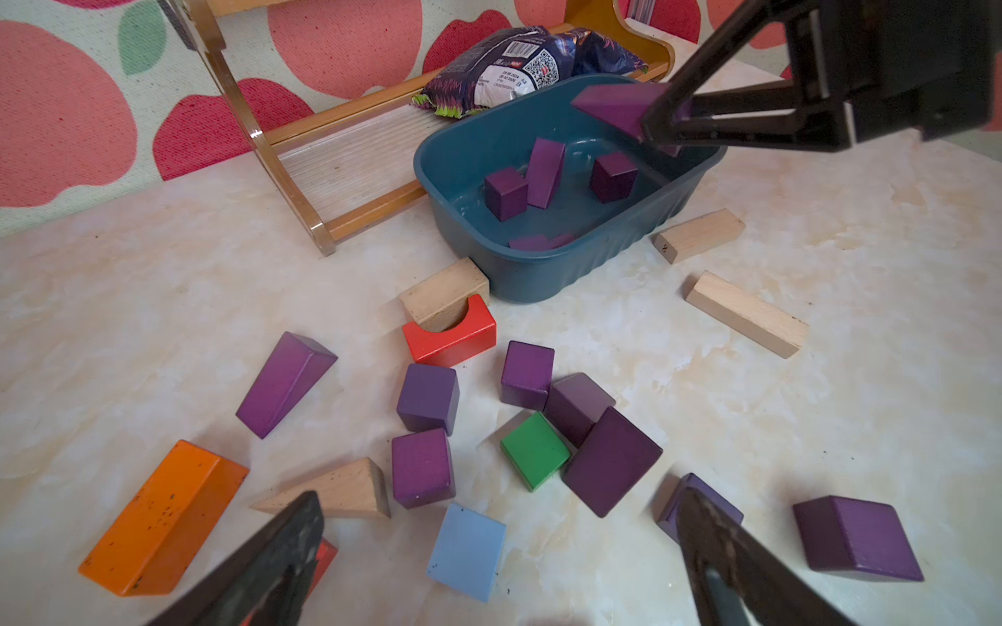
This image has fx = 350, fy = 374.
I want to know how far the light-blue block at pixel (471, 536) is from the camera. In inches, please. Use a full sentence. In this image, the depth of the light-blue block at pixel (471, 536) is roughly 6.5 in.
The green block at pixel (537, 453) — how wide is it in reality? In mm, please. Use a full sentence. The true width of the green block at pixel (537, 453) is 29 mm.
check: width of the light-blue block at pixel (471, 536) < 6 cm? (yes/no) Yes.
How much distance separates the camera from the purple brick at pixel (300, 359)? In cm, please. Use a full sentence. Relative to the camera, the purple brick at pixel (300, 359) sits at a depth of 22.7 cm.
